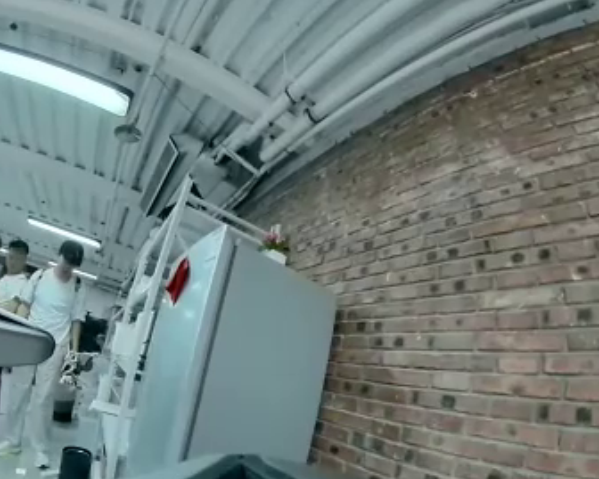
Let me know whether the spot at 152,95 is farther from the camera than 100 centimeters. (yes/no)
Yes
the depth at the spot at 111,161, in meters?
Maybe 2.562 meters.
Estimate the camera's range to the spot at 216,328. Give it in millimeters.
It's 686 millimeters away.
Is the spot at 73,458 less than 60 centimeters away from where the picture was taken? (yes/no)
No
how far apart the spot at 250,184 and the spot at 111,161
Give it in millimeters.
I'd say 1699 millimeters.
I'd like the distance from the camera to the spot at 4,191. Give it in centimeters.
Estimated at 282.2 centimeters.
